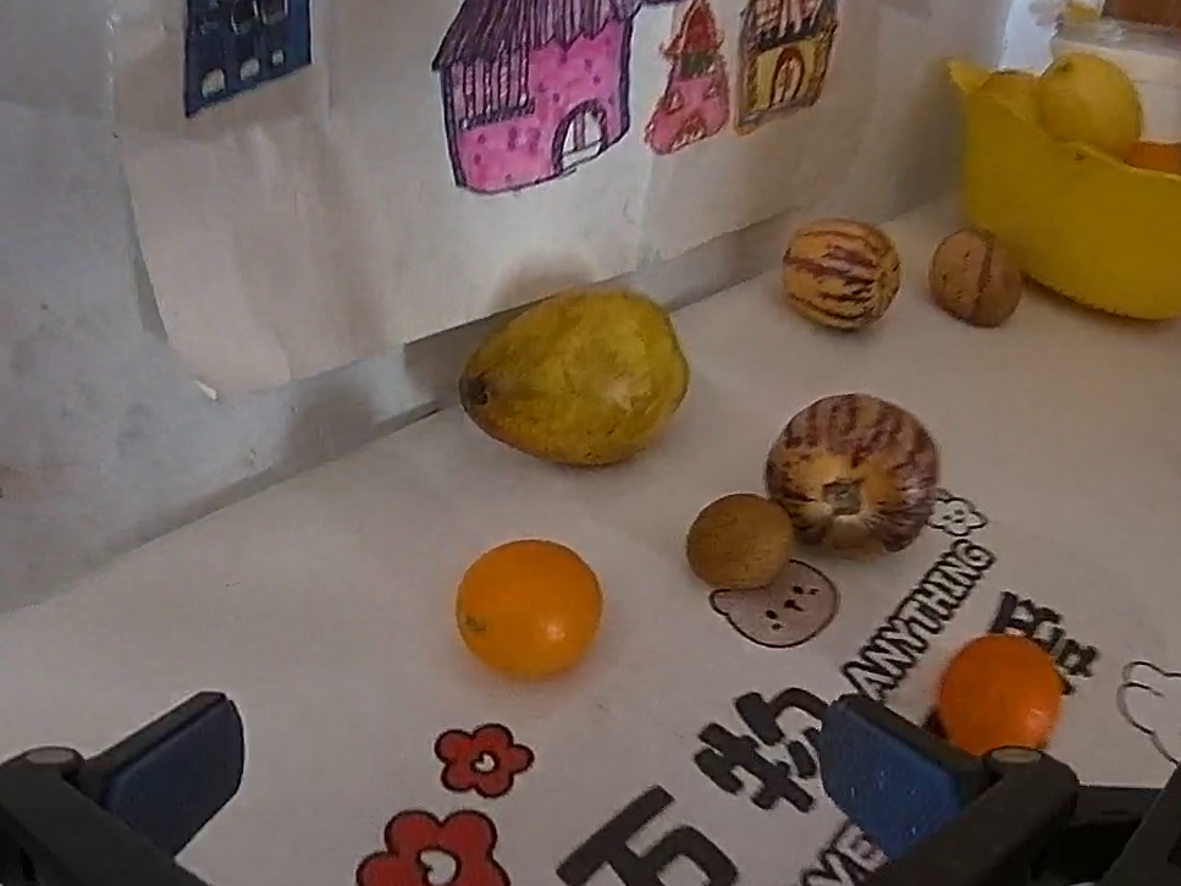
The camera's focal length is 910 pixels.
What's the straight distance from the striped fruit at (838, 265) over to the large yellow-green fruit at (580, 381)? 6.3in
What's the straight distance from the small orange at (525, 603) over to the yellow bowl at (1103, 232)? 14.6in
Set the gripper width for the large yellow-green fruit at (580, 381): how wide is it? 2.8in
